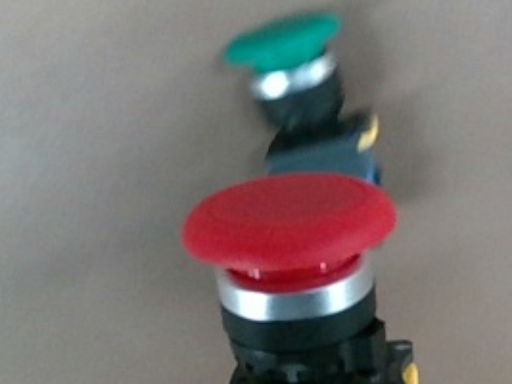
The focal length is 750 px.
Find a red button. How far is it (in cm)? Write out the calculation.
Pixel: (280, 223)
Endpoints: (185, 226), (394, 226)
Apparent size = 394 - 185 = 209 px
True size ~ 4.0 cm
Distance from the camera = focal length * true size / apparent size = 750 * 4.0 / 209 = 14.4 cm
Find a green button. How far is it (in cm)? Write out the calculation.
Pixel: (286, 45)
Endpoints: (230, 62), (339, 26)
Apparent size = sqrt((339 - 230)**2 + (62 - 26)**2) = 115 px
True size ~ 3.8 cm
Distance from the camera = focal length * true size / apparent size = 750 * 3.8 / 115 = 24.8 cm
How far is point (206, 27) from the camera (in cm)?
26.0
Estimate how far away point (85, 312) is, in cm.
30.3
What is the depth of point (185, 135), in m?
0.274
